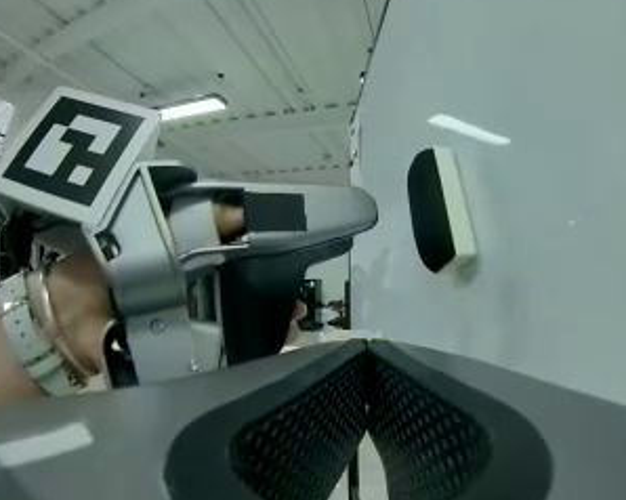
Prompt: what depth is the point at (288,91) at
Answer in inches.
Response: I'd say 104.4 in.

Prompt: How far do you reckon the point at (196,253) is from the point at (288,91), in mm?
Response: Somewhere around 2881 mm.

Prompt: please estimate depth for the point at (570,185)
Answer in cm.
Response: I'd say 12.2 cm.

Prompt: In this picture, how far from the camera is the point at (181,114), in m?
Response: Depth: 2.516 m.

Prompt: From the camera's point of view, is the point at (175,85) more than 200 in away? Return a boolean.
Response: False

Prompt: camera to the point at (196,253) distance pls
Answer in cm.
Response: Roughly 14.7 cm from the viewpoint.

